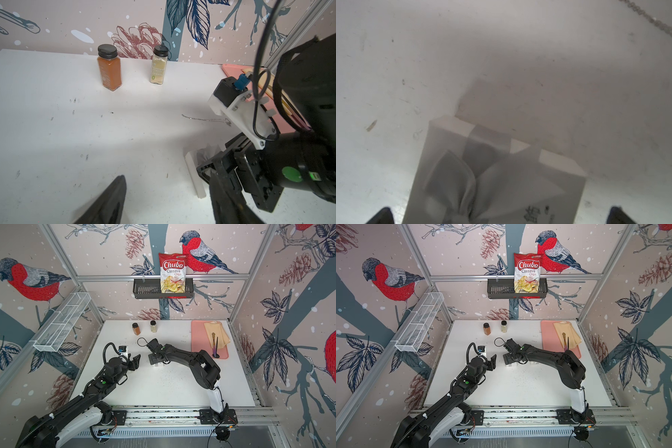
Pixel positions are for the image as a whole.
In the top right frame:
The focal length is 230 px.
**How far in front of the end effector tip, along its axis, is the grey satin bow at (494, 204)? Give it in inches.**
0.2 inches

